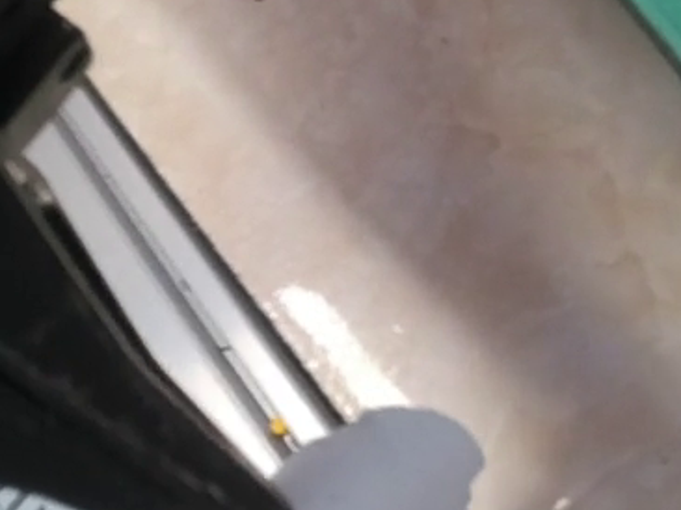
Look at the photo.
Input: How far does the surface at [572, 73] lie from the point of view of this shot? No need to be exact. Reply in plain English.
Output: The surface at [572, 73] sits 266 mm from the camera.
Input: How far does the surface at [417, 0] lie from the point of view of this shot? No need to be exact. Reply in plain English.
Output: The surface at [417, 0] sits 301 mm from the camera.
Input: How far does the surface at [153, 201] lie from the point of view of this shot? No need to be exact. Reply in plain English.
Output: The surface at [153, 201] sits 334 mm from the camera.
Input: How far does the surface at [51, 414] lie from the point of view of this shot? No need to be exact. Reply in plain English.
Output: The surface at [51, 414] sits 113 mm from the camera.
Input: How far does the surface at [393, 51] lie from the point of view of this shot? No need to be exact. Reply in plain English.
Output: The surface at [393, 51] sits 300 mm from the camera.
